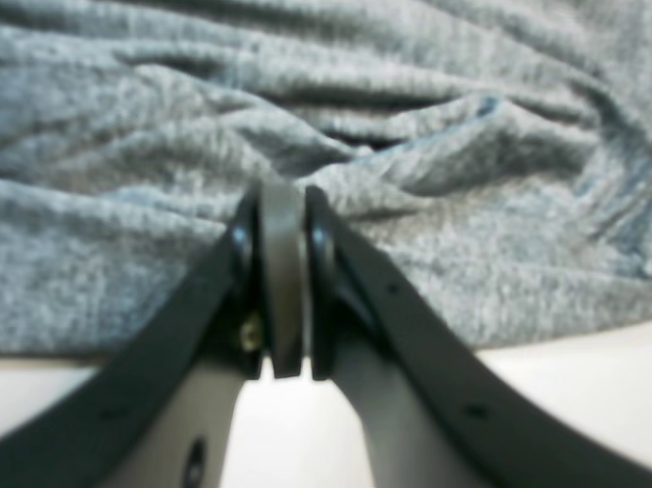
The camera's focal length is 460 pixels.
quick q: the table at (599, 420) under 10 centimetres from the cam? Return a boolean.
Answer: false
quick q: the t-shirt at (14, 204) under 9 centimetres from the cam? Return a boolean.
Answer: false
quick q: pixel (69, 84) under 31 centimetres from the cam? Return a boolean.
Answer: true
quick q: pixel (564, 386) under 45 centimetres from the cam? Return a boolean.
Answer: true
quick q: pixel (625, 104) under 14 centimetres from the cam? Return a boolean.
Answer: false
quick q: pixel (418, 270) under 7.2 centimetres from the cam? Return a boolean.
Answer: false
